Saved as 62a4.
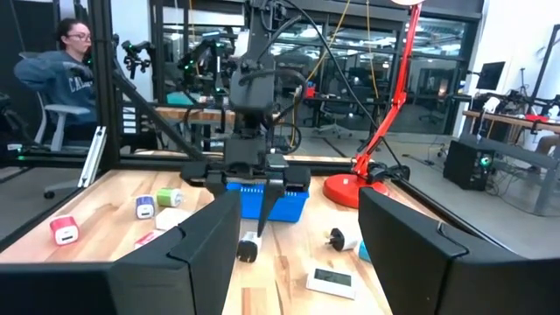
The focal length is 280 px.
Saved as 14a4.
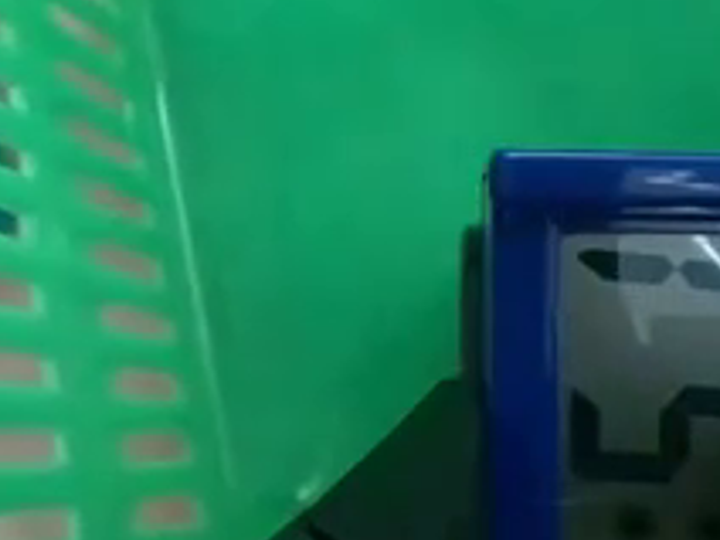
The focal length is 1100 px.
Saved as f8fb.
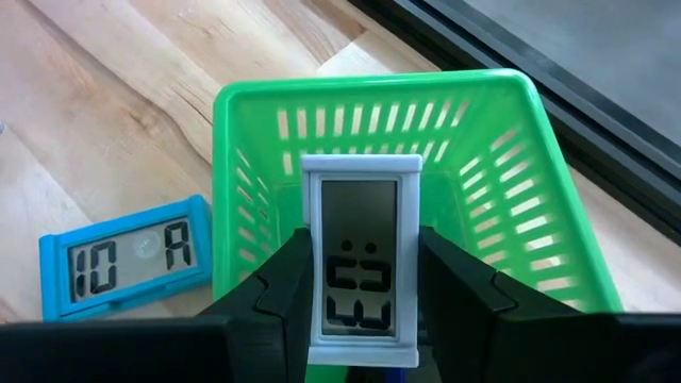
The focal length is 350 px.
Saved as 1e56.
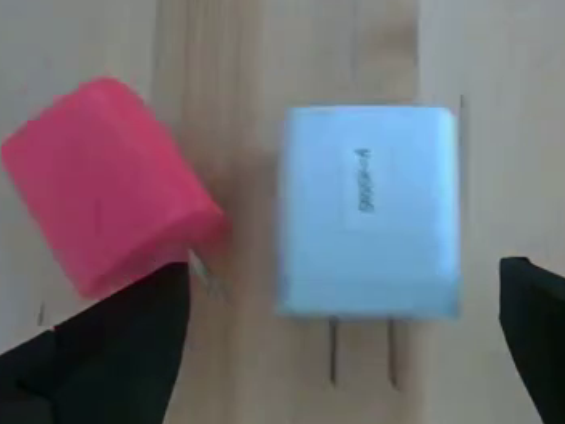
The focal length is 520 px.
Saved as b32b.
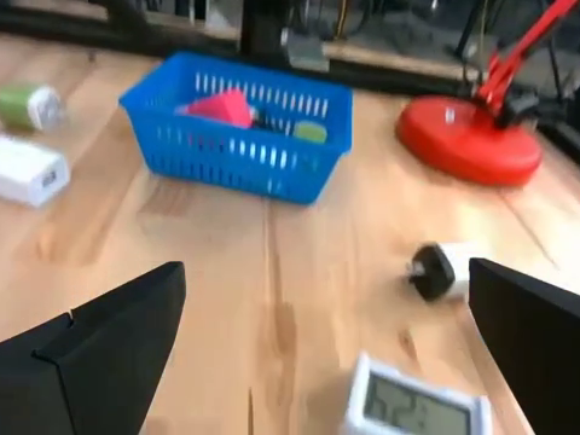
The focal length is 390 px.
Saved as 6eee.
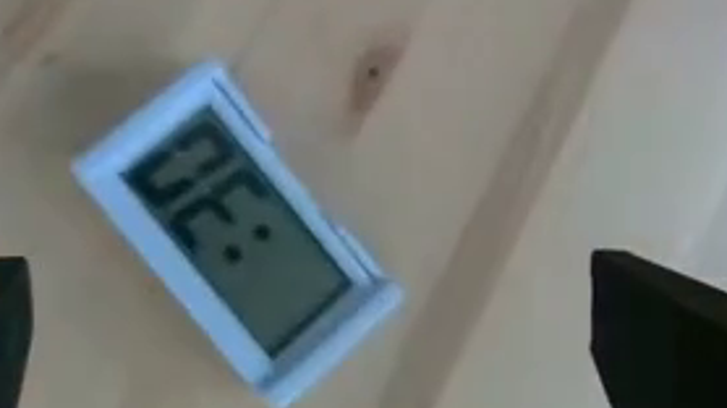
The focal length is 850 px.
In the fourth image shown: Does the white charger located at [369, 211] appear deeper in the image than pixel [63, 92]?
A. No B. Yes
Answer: A
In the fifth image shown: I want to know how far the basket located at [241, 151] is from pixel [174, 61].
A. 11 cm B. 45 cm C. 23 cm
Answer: A
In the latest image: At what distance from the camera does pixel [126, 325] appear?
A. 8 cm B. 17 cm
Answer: B
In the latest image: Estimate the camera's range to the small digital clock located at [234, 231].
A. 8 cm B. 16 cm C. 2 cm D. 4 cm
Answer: B
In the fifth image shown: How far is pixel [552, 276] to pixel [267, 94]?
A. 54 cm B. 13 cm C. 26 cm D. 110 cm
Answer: C
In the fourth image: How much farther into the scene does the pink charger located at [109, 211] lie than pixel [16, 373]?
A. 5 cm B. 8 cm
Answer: A
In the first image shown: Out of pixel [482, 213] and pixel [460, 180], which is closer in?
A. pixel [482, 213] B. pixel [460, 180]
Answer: A
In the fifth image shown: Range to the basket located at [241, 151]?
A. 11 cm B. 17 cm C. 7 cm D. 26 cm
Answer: D
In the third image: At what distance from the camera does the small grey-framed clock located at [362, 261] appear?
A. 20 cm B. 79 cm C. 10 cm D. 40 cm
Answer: C
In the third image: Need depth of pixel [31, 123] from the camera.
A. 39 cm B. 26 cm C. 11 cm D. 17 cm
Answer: D
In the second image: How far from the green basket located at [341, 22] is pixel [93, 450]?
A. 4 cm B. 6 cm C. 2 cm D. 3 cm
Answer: B
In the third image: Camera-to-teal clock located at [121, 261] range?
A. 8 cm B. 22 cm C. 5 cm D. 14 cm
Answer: D
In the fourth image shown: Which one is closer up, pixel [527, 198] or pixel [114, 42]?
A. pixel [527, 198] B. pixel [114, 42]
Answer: A
